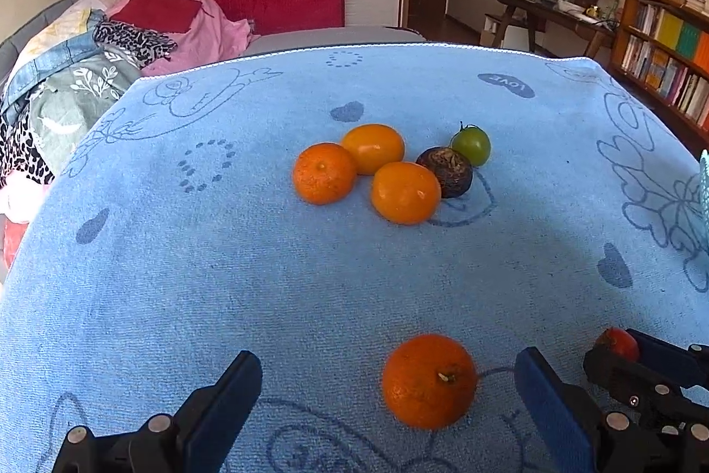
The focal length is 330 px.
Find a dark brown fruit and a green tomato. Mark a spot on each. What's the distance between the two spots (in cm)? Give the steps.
Dark brown fruit: at (447, 164), depth ≈ 20.9 cm
Green tomato: at (471, 142), depth ≈ 22.8 cm
Offset across the image ≈ 3.3 cm
Depth offset = 22.8 - 20.9 = 1.9 cm
Distance = sqrt(offset across the image^2 + depth offset^2) = sqrt(3.3^2 + 1.9^2) = 3.8 cm
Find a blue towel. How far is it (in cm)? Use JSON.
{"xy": [172, 252], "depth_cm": 17.5}
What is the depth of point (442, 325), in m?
0.164
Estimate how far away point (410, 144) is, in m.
0.255
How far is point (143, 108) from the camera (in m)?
0.292
